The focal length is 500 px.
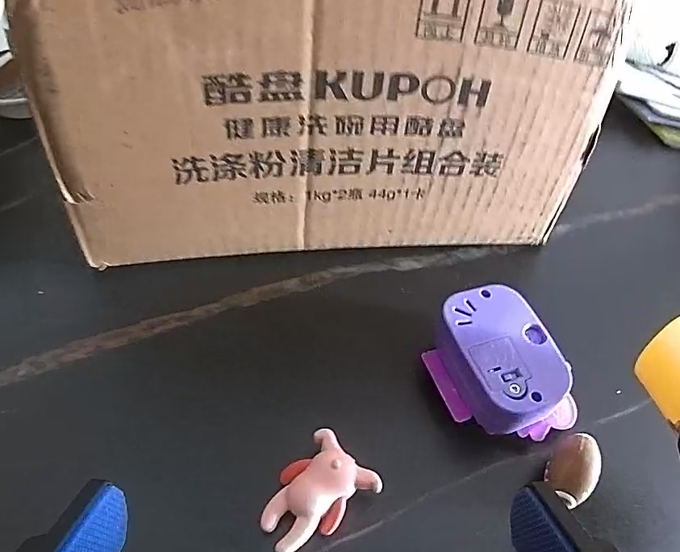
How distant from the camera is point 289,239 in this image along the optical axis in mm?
228

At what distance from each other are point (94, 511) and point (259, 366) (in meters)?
0.110

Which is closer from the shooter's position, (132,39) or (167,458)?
(132,39)

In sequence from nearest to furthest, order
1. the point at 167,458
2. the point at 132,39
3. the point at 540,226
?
the point at 132,39 → the point at 167,458 → the point at 540,226

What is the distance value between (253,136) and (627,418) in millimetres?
196

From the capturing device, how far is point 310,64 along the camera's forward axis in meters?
0.163

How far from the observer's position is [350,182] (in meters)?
0.207

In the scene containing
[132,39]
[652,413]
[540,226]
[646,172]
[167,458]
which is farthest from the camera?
[646,172]

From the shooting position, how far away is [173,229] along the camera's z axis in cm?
21.1

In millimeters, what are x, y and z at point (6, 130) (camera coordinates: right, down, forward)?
(-267, -130, 330)

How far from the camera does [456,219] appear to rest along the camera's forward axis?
0.233 metres

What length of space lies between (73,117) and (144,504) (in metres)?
0.143

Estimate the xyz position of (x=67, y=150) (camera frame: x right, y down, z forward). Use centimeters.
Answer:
(-10.4, -5.2, 16.8)

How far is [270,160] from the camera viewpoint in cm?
19.2

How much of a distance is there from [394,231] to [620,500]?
156 mm

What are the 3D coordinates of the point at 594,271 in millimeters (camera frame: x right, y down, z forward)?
(139, -6, 250)

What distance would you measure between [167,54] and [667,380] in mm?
197

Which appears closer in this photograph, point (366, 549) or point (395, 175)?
point (366, 549)

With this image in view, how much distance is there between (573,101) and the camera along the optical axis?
184 millimetres

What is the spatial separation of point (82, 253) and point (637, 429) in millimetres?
280

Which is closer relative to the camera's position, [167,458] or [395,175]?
[167,458]

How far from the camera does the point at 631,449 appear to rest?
178mm

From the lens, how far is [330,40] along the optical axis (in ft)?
0.514
